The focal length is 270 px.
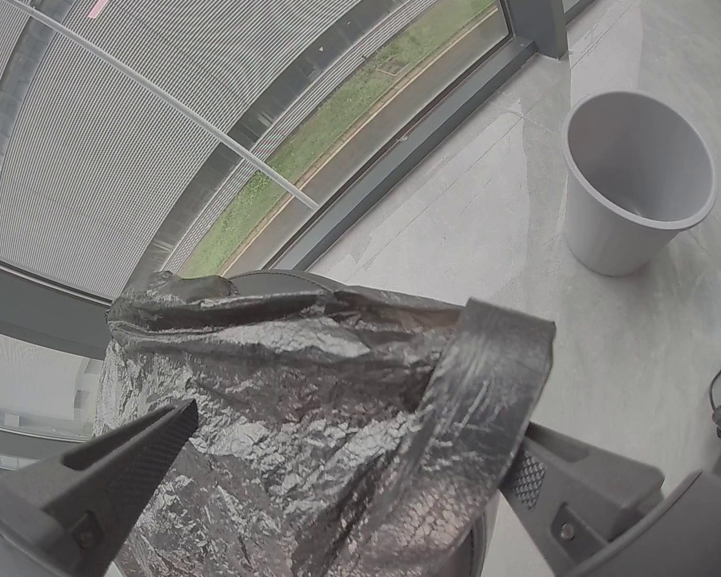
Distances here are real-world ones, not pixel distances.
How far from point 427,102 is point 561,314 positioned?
0.595 m

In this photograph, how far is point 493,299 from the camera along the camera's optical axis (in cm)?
51.8

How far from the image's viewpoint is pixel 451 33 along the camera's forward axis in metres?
0.499

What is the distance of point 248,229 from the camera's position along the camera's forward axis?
635 mm

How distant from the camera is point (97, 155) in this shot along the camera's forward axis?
1.057 feet

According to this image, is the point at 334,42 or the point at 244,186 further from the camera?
the point at 244,186

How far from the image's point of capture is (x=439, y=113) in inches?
24.93

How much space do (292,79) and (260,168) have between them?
20.1 cm

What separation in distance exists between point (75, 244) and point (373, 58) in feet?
2.579

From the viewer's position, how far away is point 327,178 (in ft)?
2.133

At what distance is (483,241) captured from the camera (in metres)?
0.557

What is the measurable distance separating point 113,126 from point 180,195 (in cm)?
19.8

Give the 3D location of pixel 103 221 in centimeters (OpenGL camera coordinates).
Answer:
(-53.8, 13.5, -40.9)

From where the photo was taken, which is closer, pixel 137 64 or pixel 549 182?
pixel 137 64

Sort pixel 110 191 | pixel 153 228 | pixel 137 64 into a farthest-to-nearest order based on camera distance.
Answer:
pixel 153 228
pixel 110 191
pixel 137 64

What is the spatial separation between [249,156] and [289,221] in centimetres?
20.8

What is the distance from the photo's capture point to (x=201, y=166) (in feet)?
1.514

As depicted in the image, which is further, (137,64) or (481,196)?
(481,196)

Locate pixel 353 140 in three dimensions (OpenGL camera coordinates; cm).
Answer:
(-1.1, 35.9, -60.7)

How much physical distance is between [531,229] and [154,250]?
84.1cm

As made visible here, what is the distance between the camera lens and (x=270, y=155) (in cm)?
52.9

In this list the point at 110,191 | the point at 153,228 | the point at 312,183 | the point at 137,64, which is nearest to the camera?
the point at 137,64

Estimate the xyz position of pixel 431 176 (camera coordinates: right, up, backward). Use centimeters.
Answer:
(19.0, 28.6, -66.5)
